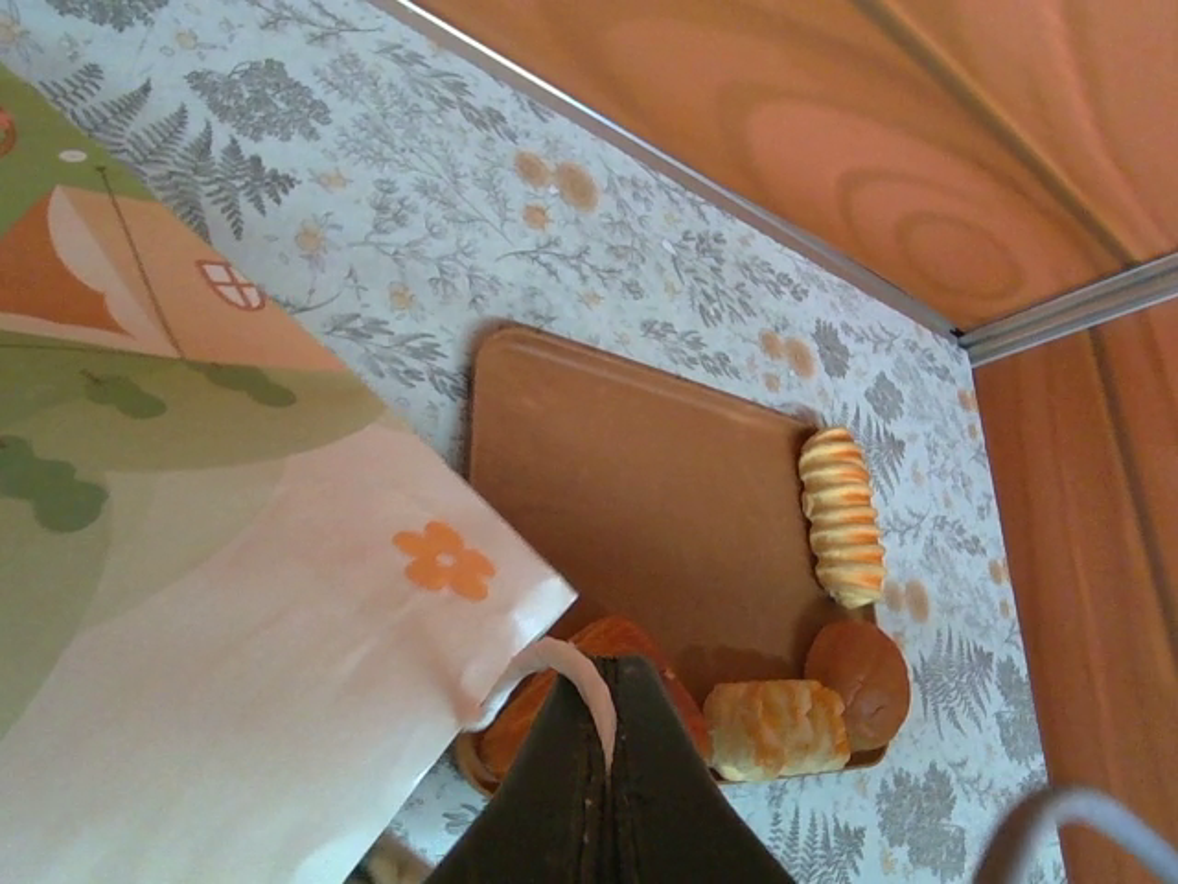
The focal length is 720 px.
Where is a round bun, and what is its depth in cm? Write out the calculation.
Location: (853, 658)
Edge pixels: (829, 626), (896, 732)
Span in the image = sqrt((896 - 829)^2 + (732 - 626)^2) = 125 px
Real span: about 8.6 cm
Depth = focal length * real span / span in the image = 720 * 8.6 / 125 = 49.5 cm
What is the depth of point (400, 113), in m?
0.455
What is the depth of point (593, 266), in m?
0.524
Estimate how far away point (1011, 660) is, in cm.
74.2
